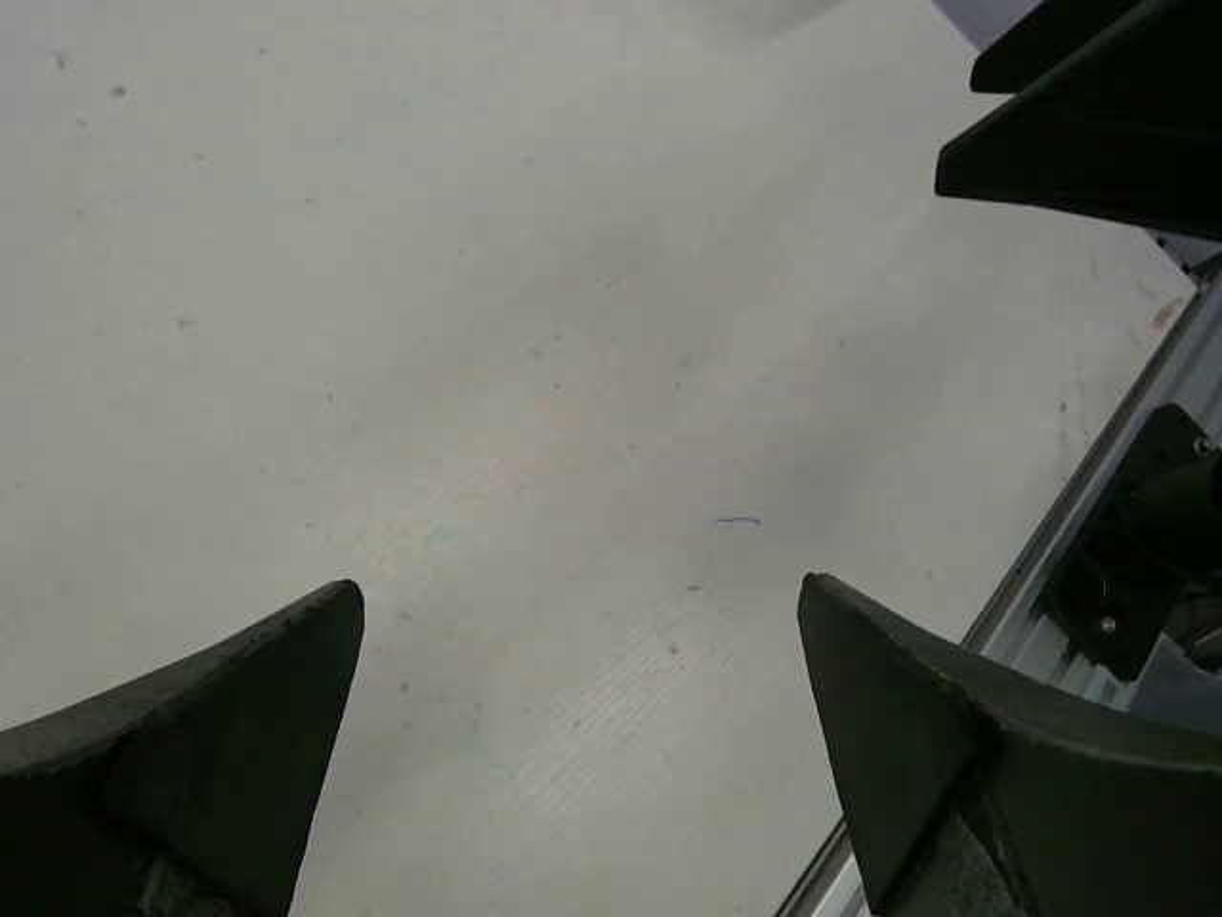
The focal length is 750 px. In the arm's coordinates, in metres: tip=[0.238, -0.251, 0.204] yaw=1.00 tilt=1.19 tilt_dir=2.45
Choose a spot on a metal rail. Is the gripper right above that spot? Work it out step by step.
Metal rail: at (1072, 501)
Spot straight below the gripper: (477, 659)
Offset right in the image ≈ 0.358 m
Offset up in the image ≈ 0.100 m
Image right, in the arm's axes = (cos(yaw), sin(yaw)) = (cos(1.00), sin(1.00)) = (0.540, 0.841)
Image up, in the arm's axes = (-sin(yaw), cos(yaw)) = (-0.841, 0.540)
Move = offset right × image right + offset up × image up = 0.358 × (0.540, 0.841) + 0.100 × (-0.841, 0.540) = (0.109, 0.355) m
Target = tip + move = (0.238, -0.251) + (0.109, 0.355) = (0.347, 0.104) m
Distance to move = √(0.109² + 0.355²) = 0.371 m
Lined up (within 0.02 m)? 0.371 ≥ 0.02, so no
